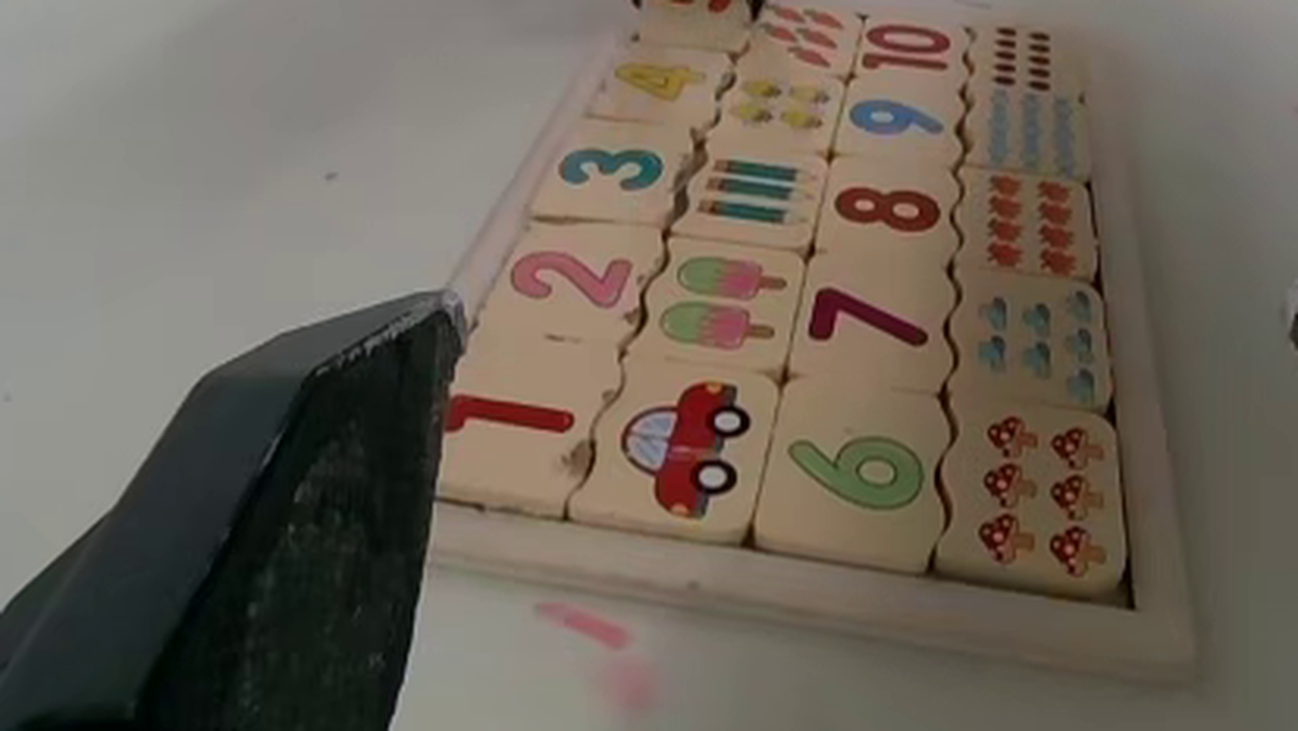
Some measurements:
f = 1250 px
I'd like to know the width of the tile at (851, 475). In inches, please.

Measured across, the tile at (851, 475) comes to 1.0 inches.

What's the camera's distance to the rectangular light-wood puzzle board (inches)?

In this image, the depth of the rectangular light-wood puzzle board is roughly 8.6 inches.

